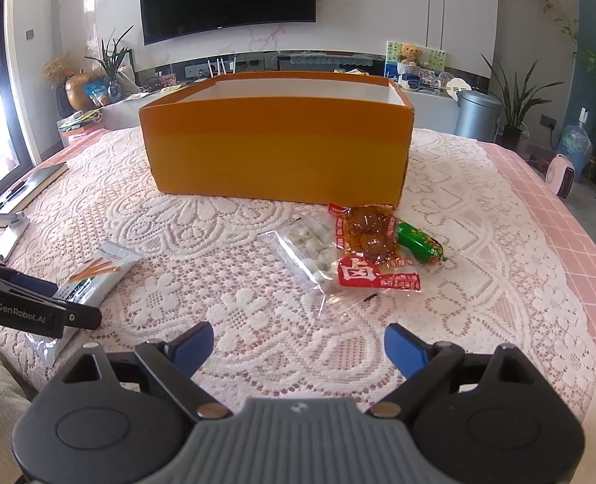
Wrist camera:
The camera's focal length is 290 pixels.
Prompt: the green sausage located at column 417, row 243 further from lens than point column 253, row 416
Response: Yes

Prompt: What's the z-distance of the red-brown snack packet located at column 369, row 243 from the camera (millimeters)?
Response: 237mm

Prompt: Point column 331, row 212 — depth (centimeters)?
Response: 28.8cm

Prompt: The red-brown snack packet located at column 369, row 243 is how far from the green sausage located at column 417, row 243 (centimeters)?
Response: 4.7cm

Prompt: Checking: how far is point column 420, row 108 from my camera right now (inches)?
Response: 59.5in

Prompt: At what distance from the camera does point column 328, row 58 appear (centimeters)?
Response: 165.8cm

